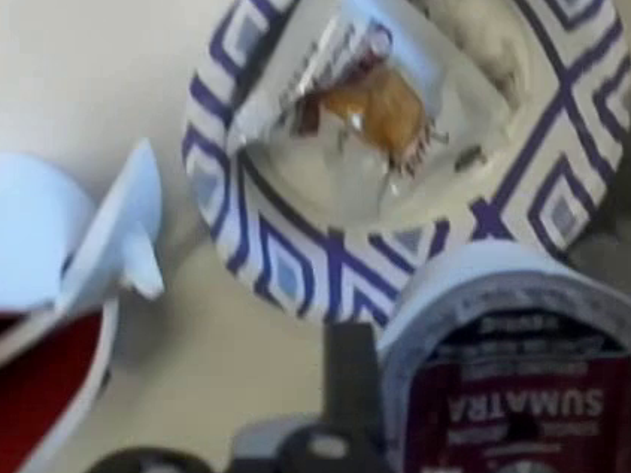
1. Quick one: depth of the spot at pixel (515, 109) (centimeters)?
39.3 centimetres
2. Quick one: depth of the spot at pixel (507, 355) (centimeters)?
15.9 centimetres
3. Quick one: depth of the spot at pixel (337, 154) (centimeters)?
37.0 centimetres
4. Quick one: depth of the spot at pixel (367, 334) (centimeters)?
15.7 centimetres
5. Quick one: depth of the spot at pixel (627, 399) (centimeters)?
16.0 centimetres
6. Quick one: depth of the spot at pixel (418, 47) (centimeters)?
34.8 centimetres
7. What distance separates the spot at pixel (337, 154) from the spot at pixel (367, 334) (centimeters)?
21.7 centimetres
